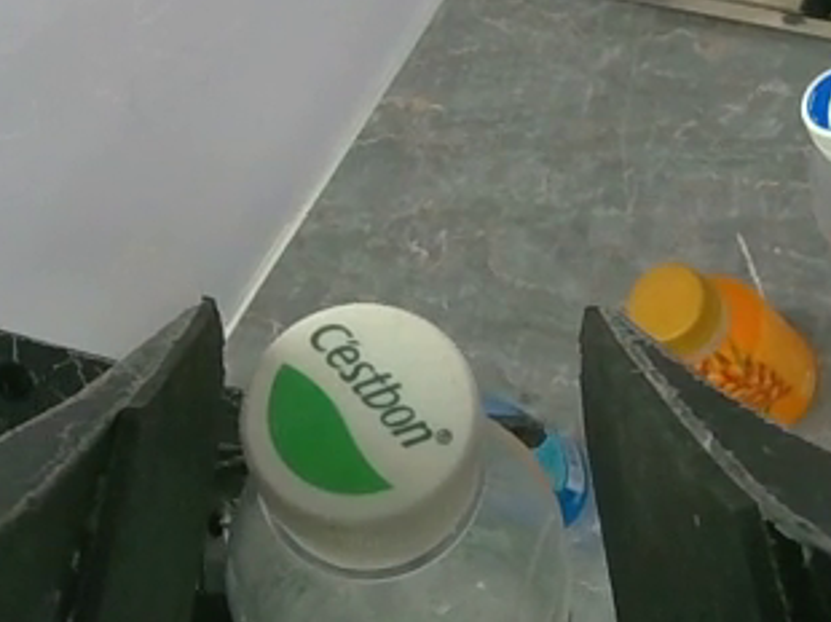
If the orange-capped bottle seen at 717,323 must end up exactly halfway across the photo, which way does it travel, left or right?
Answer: left
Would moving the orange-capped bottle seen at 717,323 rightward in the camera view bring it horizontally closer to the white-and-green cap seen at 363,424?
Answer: no
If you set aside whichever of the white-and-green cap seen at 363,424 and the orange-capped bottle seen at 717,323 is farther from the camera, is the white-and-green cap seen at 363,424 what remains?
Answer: yes
